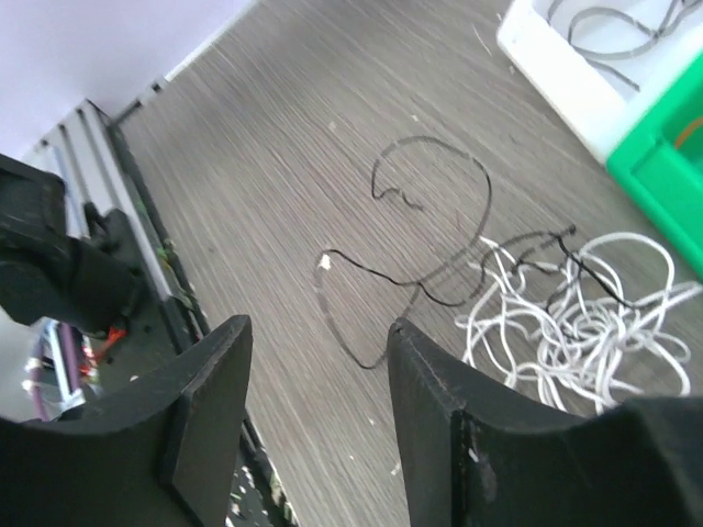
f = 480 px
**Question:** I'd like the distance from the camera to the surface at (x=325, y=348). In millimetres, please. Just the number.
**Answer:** 306

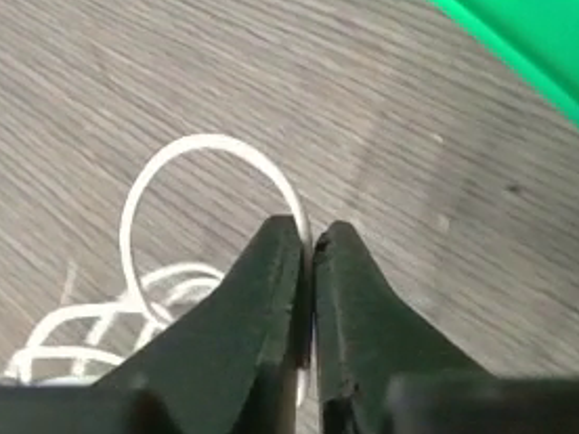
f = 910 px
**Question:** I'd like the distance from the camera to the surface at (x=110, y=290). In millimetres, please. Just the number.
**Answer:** 251

